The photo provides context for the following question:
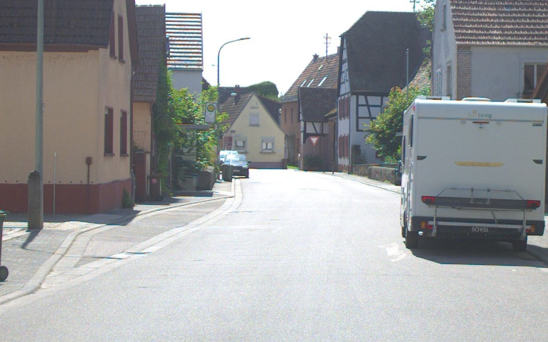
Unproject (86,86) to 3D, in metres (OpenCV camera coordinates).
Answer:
(-4.97, -2.24, 37.20)

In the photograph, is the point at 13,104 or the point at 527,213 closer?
the point at 527,213

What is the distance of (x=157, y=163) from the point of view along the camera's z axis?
157ft

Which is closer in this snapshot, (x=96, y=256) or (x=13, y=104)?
(x=96, y=256)

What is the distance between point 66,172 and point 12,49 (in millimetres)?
3497

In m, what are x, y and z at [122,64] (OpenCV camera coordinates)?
(-4.23, -2.96, 39.11)

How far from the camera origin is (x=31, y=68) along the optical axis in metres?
37.1

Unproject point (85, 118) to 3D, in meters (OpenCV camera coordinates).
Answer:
(-5.02, -1.39, 37.23)

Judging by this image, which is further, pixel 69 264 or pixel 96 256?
pixel 96 256

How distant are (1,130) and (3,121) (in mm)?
248

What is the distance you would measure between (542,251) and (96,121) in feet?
51.1

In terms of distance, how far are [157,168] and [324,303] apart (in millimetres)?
32714

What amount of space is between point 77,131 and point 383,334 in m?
25.6

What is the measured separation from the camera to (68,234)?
2900 centimetres

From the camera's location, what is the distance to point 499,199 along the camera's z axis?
2332 centimetres

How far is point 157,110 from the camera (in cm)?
4861

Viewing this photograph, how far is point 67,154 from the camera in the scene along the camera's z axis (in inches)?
1465

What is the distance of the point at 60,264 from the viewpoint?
21.6m

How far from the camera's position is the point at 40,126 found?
37137mm

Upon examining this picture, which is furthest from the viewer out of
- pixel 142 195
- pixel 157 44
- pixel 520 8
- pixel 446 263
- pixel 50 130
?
pixel 520 8

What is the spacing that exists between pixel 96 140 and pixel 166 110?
38.1 feet

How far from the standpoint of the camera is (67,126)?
37.2 metres

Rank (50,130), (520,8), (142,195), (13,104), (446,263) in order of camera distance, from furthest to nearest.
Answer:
(520,8)
(142,195)
(13,104)
(50,130)
(446,263)
